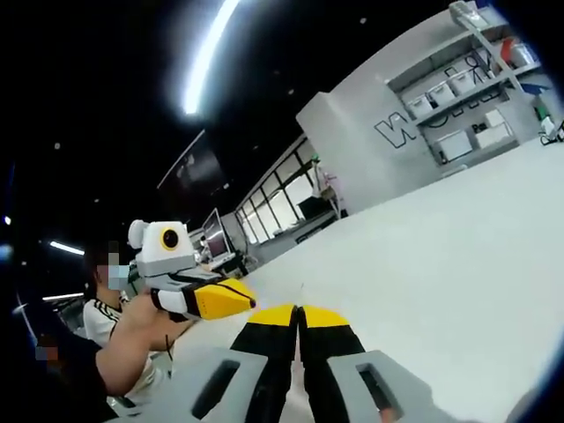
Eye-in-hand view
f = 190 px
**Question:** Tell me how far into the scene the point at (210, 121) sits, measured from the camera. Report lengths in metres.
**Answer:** 2.264

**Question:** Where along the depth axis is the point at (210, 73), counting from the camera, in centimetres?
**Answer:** 149.0

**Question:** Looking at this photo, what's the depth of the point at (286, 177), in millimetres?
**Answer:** 4423

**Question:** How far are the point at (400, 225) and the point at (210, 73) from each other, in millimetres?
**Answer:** 2337

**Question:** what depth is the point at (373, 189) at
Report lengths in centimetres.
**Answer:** 243.9

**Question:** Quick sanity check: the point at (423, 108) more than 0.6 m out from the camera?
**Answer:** yes

